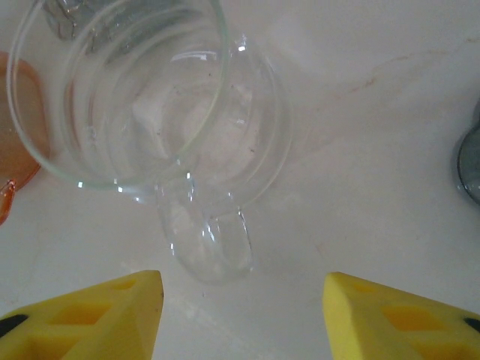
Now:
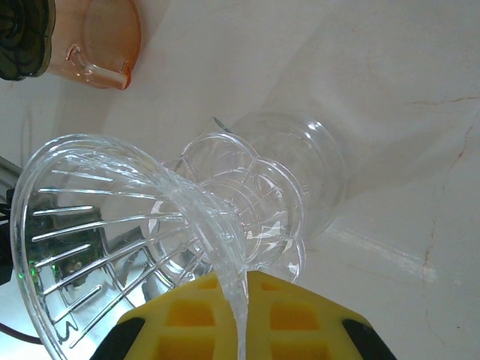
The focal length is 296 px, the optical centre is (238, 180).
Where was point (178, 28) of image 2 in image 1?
[104, 158]
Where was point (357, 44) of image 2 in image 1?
[320, 265]
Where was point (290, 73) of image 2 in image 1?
[234, 269]
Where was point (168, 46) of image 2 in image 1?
[84, 173]
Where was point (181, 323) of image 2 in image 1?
on the gripper
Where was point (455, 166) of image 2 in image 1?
out of view
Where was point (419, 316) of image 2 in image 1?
out of view
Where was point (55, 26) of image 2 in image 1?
out of view
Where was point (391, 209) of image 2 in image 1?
out of view
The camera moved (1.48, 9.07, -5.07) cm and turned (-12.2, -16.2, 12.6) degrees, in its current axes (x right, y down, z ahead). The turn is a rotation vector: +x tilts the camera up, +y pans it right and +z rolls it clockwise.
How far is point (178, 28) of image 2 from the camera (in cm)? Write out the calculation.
Match in image 1: (104, 158)
Lens distortion: small
Corrected for the turn = (104, 158) rotated by (12.2, 16.2, -12.6) degrees = (185, 117)
Disparity in y = 117 - 28 = 89 px
Pixels from centre = 117 - 180 = -63 px
Depth = (focal length × move down - pixels from centre × move ahead) / disparity = (296 × 9.07 - (-63) × (-5.07)) / 89 = (2684.72 - 319.41) / 89 = 2365.31 / 89 = 26.6 cm
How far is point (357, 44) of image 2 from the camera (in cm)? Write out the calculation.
Match in image 1: (320, 265)
Lens distortion: small
Corrected for the turn = (320, 265) rotated by (12.2, 16.2, -12.6) degrees = (428, 175)
Disparity in y = 175 - 44 = 131 px
Pixels from centre = 175 - 180 = -5 px
Depth = (focal length × move down - pixels from centre × move ahead) / disparity = (296 × 9.07 - (-5) × (-5.07)) / 131 = (2684.72 - 25.35) / 131 = 2659.37 / 131 = 20.3 cm
